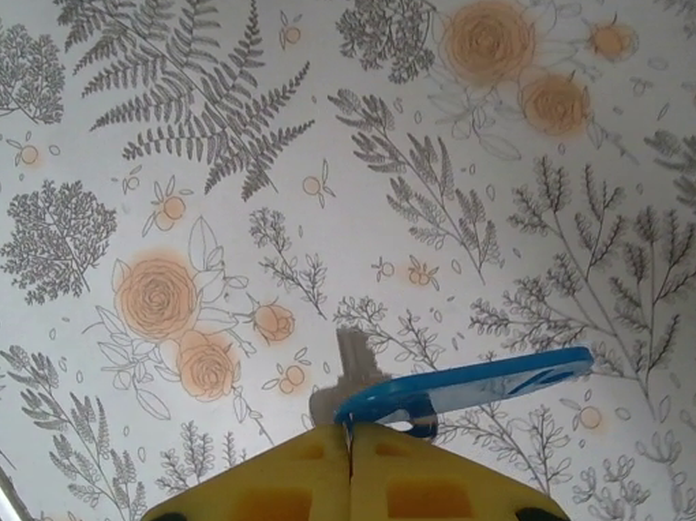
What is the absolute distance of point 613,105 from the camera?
0.236 metres

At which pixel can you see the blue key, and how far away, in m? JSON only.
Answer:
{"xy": [475, 388], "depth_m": 0.094}

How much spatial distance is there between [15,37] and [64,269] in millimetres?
122

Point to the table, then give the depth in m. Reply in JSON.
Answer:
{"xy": [108, 233], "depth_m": 0.256}

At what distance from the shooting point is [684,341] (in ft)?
0.754

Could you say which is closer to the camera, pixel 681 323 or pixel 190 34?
pixel 681 323

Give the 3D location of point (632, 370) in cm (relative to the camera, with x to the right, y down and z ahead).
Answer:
(12.3, 4.7, 23.1)

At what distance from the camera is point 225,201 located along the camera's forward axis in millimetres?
251

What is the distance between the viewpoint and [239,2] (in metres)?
0.254

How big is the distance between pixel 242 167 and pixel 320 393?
11.1 cm

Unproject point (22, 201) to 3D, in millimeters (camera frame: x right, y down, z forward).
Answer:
(-162, -30, 261)

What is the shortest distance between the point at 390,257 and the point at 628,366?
0.371 feet

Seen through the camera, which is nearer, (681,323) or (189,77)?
(681,323)

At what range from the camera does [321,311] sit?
0.245 m

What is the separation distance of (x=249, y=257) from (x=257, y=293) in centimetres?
1.8

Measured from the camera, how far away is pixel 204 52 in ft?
0.835

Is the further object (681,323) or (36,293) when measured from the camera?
(36,293)

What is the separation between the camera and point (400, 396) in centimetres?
8.5

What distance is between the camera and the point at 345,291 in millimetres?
244
